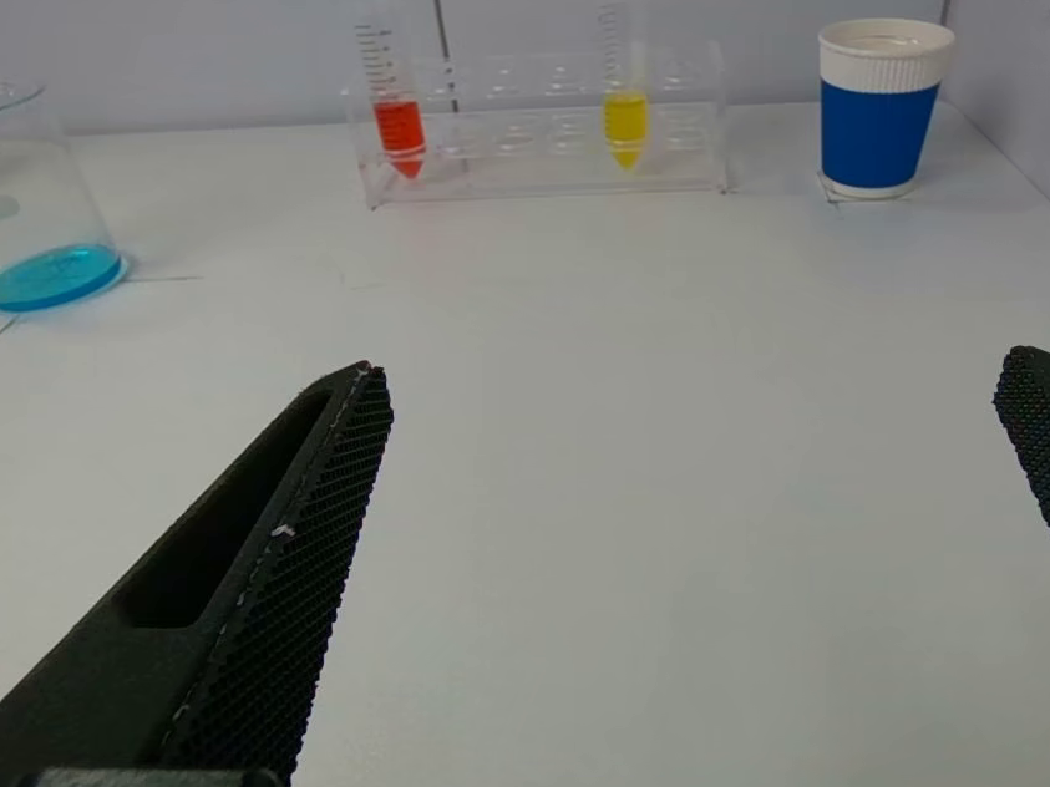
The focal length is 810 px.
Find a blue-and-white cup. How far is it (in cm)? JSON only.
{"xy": [882, 52], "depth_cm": 44.5}
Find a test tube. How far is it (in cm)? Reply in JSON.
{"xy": [384, 52], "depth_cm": 49.0}
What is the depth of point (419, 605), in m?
0.272
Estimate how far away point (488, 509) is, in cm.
30.7
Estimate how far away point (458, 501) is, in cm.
31.2
